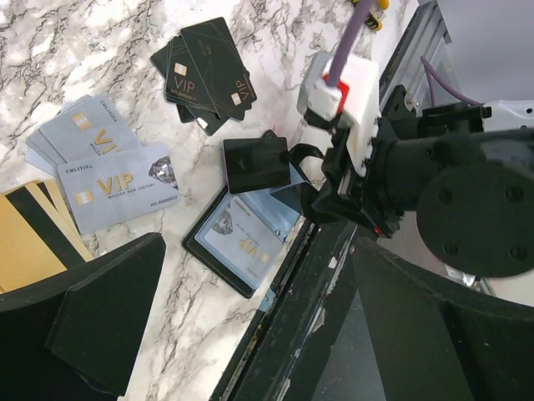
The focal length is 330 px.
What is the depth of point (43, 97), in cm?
23.2
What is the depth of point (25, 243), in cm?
22.5
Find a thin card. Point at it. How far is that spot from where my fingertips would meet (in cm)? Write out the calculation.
Where the fingertips would meet: at (255, 245), depth: about 14.9 cm
Thin card: at (113, 188), depth: about 26.0 cm
Ahead = object depth - fingertip depth = 26.0 - 14.9 = 11.1 cm
Right of the fingertips: about -11.8 cm
Down from the fingertips: about -3.2 cm
Distance = sqrt(ahead^2 + right^2 + down^2) = sqrt(11.1^2 + (-11.8)^2 + (-3.2)^2) = 16.5 cm
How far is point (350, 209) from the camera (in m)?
0.312
